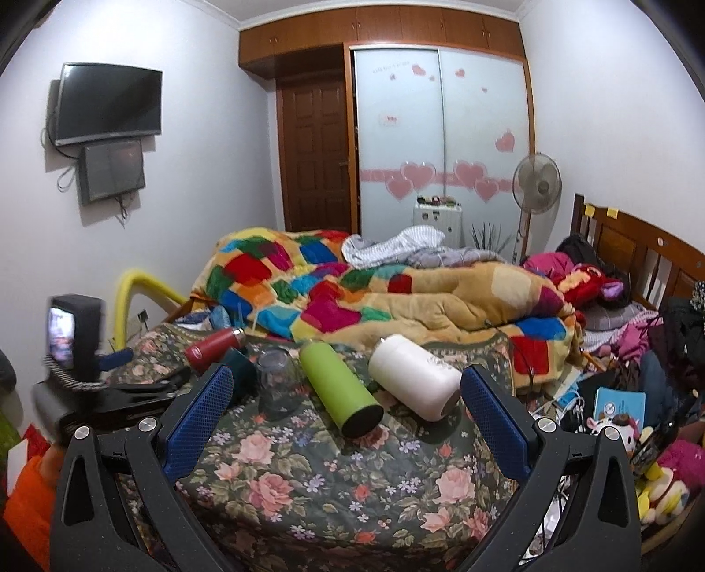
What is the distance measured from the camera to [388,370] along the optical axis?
0.377 metres

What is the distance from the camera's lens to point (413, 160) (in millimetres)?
1971

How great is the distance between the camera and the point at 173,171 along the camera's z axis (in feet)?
4.599

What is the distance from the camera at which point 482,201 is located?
1962 mm

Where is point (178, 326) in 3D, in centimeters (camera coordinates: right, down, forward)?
(-56.3, 11.9, 79.8)

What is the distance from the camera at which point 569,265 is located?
0.991 metres

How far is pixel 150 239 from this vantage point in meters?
1.293

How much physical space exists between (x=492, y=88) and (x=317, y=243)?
78.44 inches

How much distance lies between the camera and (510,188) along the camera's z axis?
1850mm

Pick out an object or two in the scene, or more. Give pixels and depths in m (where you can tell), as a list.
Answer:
- rumpled patchwork quilt (353,295): 0.885 m
- lime green bottle (339,381): 0.369 m
- wooden headboard (639,247)
- yellow tube (128,291): 1.114 m

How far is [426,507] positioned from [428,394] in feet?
0.497

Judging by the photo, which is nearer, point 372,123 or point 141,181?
point 141,181

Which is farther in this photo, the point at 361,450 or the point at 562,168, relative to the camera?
the point at 562,168

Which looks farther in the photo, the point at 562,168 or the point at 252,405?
the point at 562,168

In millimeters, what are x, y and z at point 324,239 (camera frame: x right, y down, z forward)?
(-89, -243, 1254)

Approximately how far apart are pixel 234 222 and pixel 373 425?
89.34 inches

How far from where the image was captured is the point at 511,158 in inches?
68.62

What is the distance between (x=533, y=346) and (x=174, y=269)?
1.880 meters
